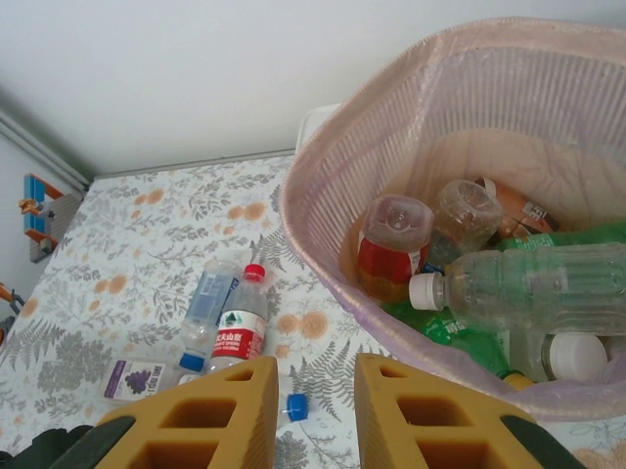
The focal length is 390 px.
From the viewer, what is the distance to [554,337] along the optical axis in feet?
0.902

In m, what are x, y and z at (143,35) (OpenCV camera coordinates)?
(-0.279, -0.323, 0.623)

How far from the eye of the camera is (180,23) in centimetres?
59.2

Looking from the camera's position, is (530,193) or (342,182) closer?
(342,182)

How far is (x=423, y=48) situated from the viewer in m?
0.306

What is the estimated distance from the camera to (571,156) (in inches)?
12.91

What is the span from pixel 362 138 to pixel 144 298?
52.7 cm

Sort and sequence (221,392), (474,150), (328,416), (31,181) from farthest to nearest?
(31,181) > (328,416) > (474,150) > (221,392)

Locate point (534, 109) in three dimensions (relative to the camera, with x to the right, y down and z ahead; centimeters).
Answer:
(18.6, -10.4, 32.2)

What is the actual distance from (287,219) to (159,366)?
1.306 ft

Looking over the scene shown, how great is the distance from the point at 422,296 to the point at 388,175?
0.392 ft

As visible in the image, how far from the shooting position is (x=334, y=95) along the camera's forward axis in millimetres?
661

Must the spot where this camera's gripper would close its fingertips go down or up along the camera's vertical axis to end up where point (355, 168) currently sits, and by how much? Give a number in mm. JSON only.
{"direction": "up", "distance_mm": 90}

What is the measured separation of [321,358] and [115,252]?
0.499 m

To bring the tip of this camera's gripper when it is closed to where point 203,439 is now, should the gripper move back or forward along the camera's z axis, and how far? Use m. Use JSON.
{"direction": "back", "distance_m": 0.035}

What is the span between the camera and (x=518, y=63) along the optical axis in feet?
0.988

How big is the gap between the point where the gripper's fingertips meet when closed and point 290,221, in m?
0.171

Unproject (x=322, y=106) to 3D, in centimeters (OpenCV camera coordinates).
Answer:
(1.5, -22.7, 68.4)

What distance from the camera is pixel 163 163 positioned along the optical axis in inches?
35.98

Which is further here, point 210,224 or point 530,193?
point 210,224

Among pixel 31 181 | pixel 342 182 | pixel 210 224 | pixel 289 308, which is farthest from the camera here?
pixel 31 181

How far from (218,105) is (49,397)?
583 mm

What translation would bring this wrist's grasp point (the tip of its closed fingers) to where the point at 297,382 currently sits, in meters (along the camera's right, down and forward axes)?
(-0.022, 0.161, 0.411)

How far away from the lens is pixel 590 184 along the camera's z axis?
0.331m

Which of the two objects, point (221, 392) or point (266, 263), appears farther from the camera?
point (266, 263)

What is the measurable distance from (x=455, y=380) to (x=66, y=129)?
99.8 cm

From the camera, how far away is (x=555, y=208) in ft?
1.252
